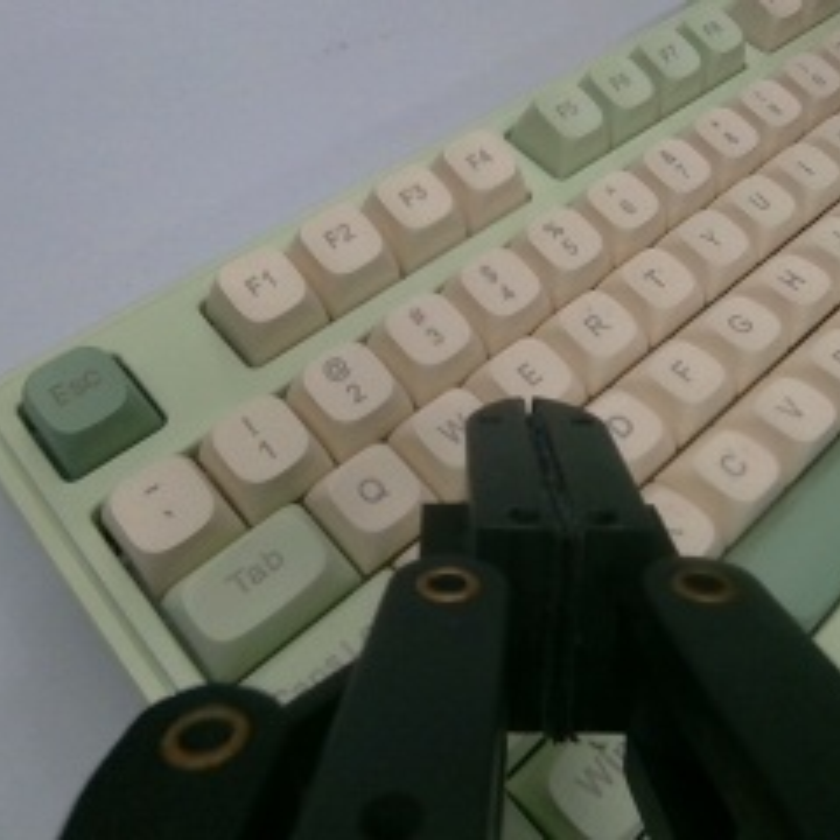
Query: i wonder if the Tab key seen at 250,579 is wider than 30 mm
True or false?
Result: false
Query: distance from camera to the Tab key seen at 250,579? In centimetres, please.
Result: It's 12.0 cm away.
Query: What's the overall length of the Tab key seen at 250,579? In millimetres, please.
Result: About 26 mm, I think.
